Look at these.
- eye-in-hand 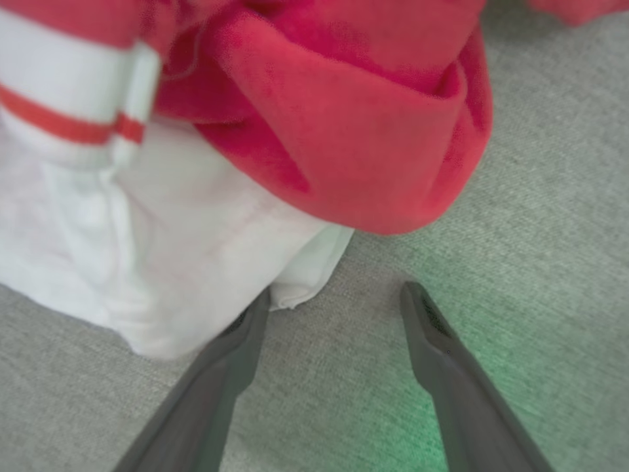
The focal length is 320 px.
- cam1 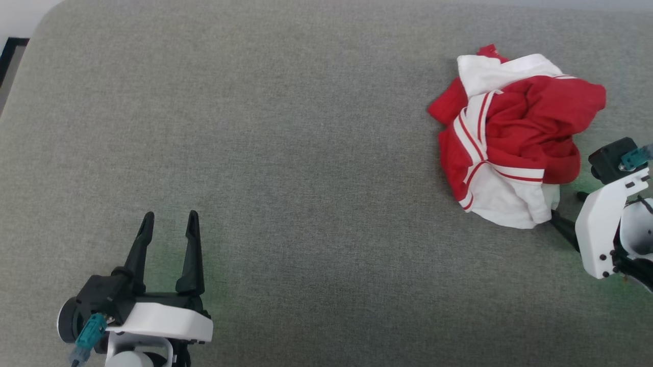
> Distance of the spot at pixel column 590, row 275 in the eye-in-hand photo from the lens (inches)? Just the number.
4.0
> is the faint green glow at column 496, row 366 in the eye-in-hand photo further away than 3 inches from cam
Yes
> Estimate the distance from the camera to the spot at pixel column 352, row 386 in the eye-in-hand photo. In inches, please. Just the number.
4.0
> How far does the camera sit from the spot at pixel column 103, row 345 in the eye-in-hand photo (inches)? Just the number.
4.3
